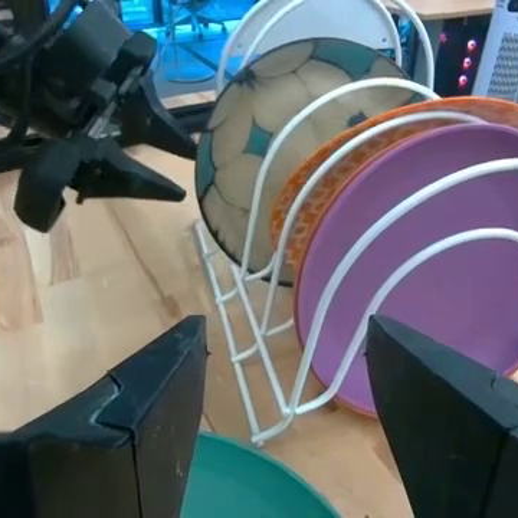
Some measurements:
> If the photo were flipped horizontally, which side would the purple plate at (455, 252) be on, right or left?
Left
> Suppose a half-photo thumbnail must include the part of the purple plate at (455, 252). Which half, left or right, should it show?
Right
